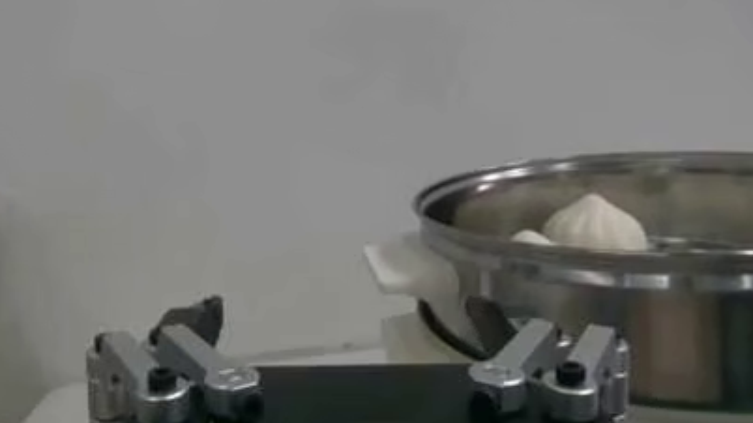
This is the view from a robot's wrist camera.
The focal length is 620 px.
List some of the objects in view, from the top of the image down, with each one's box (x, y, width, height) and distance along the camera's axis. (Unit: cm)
1. white steamed bun: [543, 193, 105, 58], 42.4 cm
2. white plastic handle: [363, 234, 113, 109], 36.7 cm

